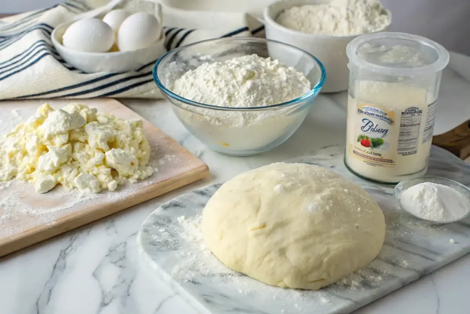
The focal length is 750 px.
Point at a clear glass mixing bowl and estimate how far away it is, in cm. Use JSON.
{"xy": [232, 119], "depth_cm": 80.0}
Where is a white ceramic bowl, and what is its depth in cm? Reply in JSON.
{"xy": [107, 57], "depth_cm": 95.2}
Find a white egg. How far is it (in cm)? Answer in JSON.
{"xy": [89, 36], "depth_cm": 94.9}
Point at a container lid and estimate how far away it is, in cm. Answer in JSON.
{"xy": [396, 54], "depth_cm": 80.0}
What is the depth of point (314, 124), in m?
0.921
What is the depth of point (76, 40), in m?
0.957
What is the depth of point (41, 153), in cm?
79.4
